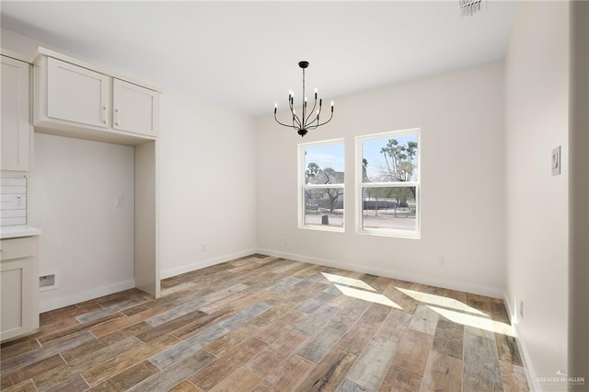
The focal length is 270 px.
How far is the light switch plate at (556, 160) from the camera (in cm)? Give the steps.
Opposite edges: (556, 146), (556, 175)
Actual span: about 13.3 cm
Span in the image = 175 - 146 = 29 px
Distance = focal length * actual span / span in the image = 270 * 13.3 / 29 = 123.8 cm
